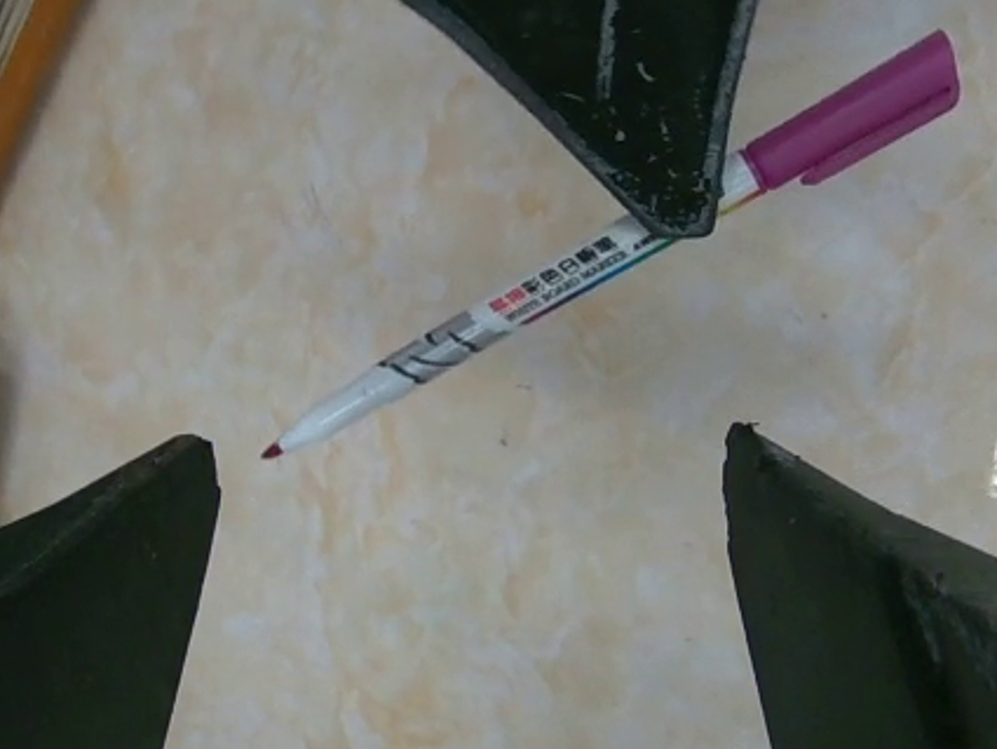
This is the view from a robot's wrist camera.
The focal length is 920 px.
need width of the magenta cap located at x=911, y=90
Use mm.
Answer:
13
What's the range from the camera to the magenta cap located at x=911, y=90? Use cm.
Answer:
17.1
